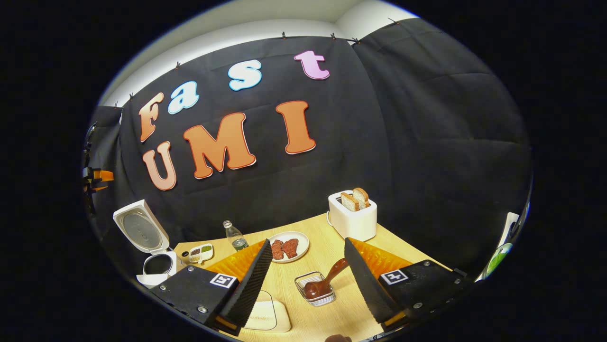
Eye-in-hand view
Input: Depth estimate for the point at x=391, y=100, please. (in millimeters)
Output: 677 millimeters
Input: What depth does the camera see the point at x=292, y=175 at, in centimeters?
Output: 79.9 centimeters
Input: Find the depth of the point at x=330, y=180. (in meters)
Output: 0.852 meters
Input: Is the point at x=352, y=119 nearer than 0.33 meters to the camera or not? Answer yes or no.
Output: no
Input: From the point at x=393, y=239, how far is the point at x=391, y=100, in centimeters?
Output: 80.6 centimeters
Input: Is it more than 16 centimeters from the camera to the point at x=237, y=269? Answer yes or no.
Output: no
